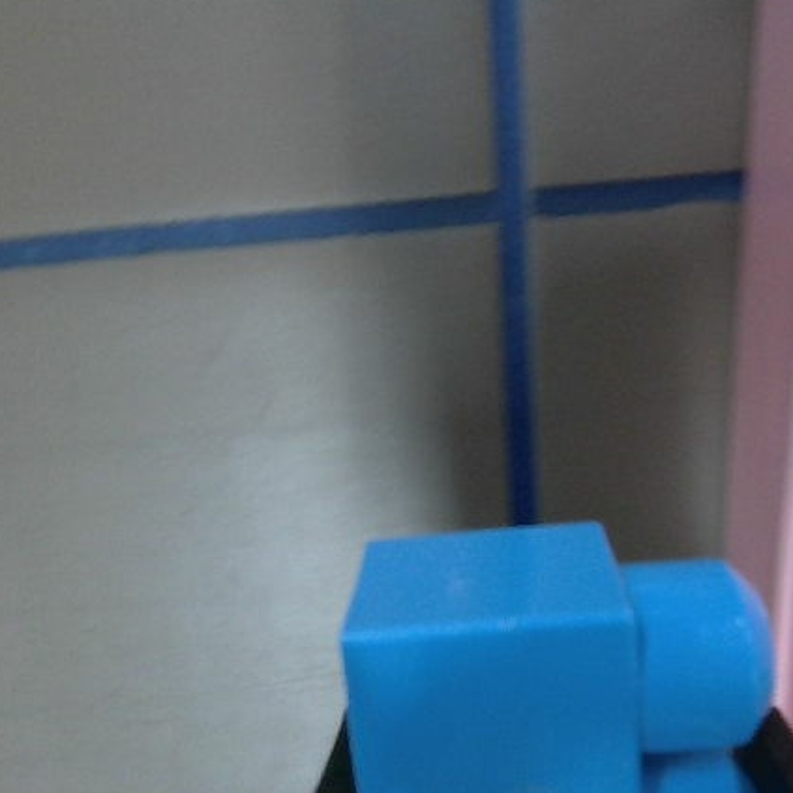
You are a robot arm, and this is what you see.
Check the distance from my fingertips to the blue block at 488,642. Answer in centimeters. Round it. 6 cm, roughly.
